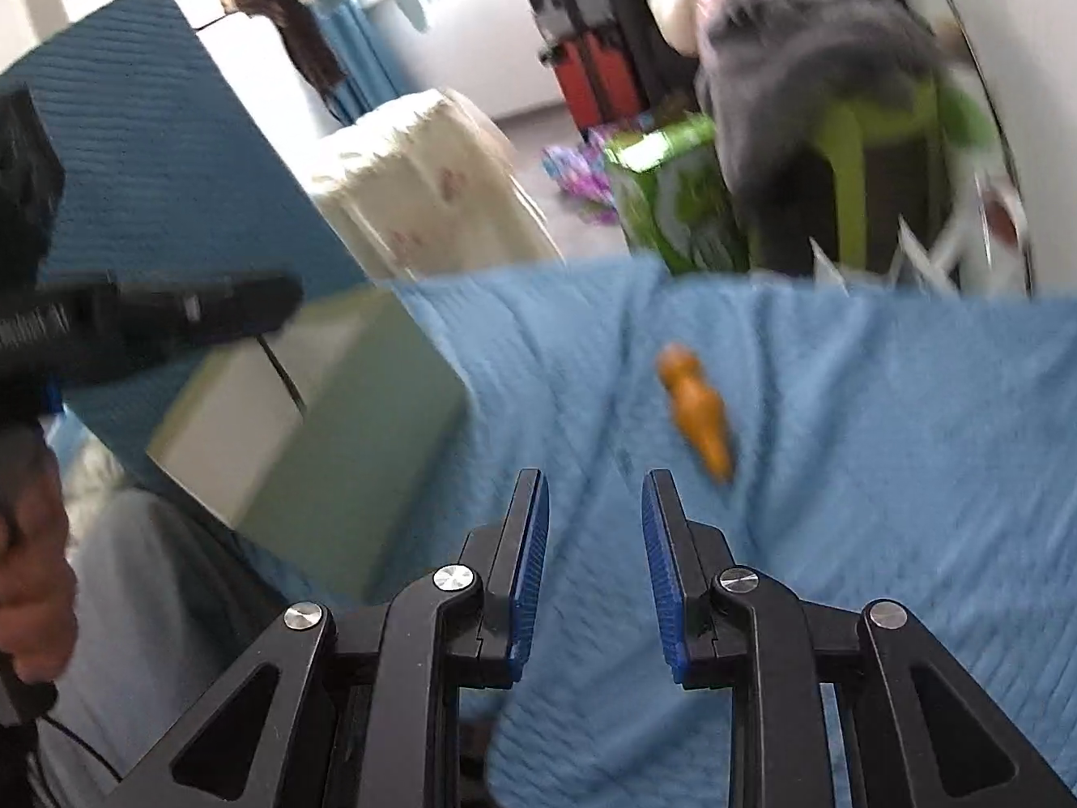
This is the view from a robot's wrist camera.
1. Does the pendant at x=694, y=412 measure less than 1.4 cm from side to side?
no
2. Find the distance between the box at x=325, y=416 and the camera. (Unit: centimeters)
24.7 cm
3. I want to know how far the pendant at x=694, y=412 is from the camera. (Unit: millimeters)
262 mm
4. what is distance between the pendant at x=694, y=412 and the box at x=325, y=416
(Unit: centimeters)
20.3 cm
